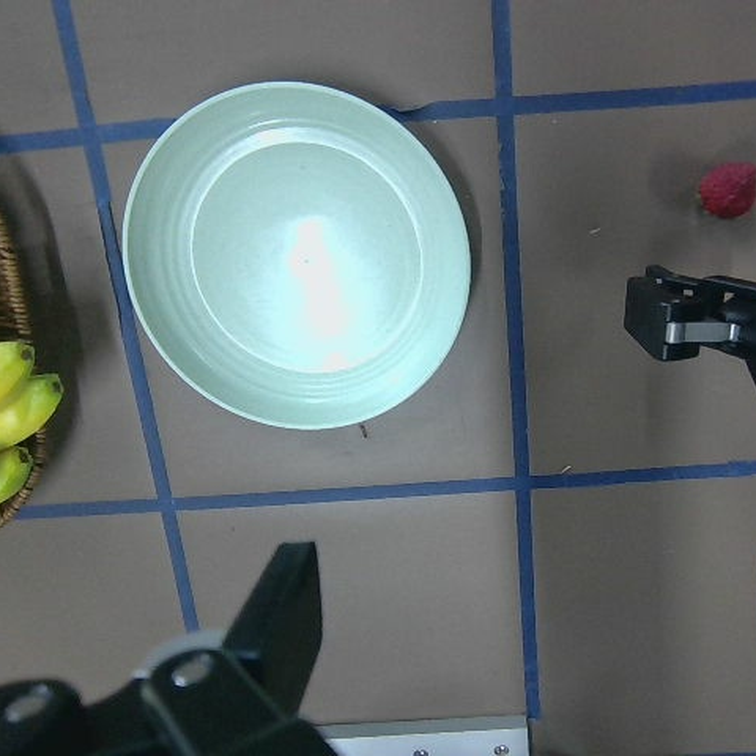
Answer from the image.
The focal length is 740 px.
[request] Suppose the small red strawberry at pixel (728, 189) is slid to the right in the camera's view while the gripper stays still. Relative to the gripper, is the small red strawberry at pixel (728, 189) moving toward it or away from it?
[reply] away from it
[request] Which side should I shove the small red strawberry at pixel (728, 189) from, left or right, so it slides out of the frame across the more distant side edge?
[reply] right
